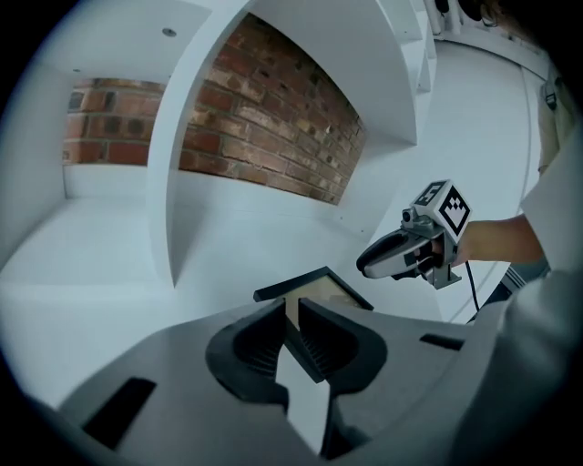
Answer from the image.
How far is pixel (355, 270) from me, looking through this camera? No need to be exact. 0.33 meters
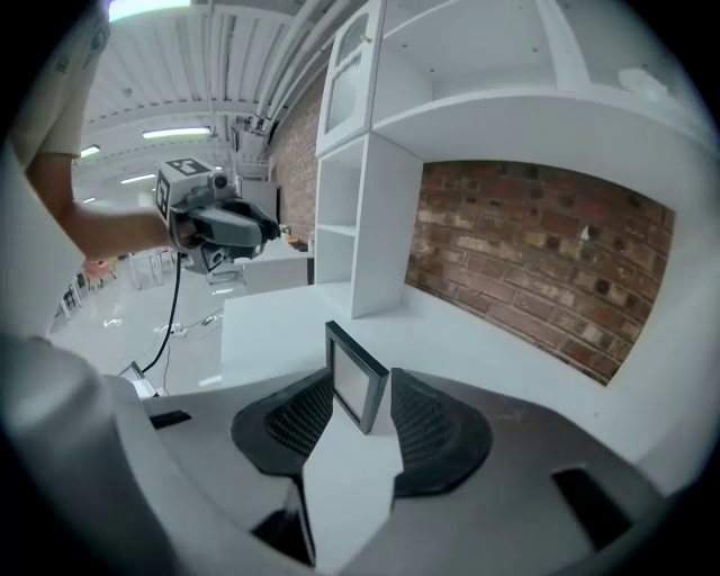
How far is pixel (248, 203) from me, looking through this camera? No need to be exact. 0.19 meters
